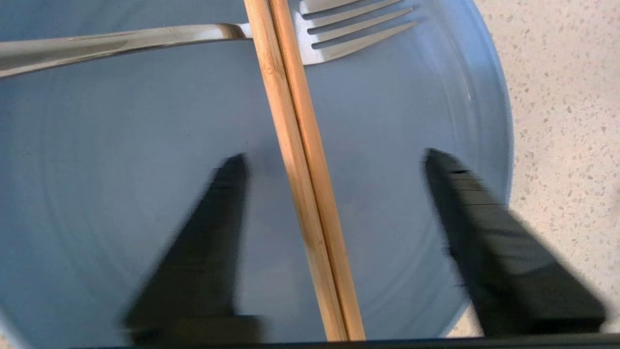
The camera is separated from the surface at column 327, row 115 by 15 centimetres.
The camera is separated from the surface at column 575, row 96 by 20 centimetres.
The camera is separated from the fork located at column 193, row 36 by 12 centimetres.
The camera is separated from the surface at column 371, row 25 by 14 centimetres.
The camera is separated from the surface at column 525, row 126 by 19 centimetres.
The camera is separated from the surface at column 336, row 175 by 15 centimetres.
